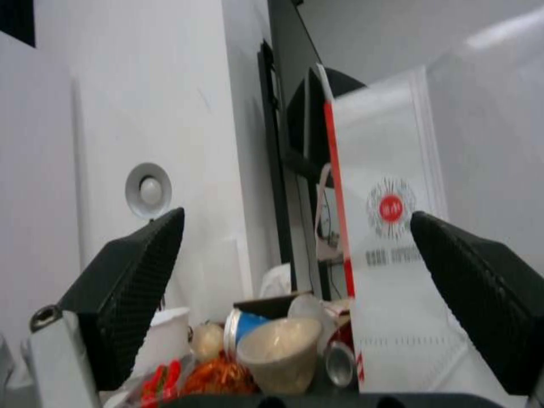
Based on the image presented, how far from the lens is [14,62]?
110.1 centimetres

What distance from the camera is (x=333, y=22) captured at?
2942 millimetres

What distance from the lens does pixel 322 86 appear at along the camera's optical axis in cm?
139.0

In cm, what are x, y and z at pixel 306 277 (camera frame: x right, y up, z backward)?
(15.0, -23.1, -121.9)

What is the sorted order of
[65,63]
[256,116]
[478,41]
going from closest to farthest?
1. [478,41]
2. [256,116]
3. [65,63]

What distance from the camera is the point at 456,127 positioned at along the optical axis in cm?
23.3

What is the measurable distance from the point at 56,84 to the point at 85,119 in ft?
0.505

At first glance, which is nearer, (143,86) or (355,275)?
(355,275)

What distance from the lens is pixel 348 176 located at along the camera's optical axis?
0.282 meters

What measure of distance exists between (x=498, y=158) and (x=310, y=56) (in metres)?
1.236

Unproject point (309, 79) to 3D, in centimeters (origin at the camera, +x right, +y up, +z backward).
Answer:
(16.4, 43.1, -122.3)

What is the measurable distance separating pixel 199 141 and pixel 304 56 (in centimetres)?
56.2

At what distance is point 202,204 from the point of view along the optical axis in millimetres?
1035

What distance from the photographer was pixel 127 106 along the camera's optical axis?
120.6 cm

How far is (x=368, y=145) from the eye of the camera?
0.274 meters

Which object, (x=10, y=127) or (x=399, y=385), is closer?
(x=399, y=385)

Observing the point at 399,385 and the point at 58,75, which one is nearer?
the point at 399,385

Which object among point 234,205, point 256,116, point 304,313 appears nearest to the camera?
point 304,313

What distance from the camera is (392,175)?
0.861ft

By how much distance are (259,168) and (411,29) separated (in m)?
2.344

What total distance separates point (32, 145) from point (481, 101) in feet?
4.816

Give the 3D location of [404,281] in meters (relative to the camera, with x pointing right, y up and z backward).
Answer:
(0.122, -0.051, -0.255)

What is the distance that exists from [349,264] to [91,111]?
4.740 feet
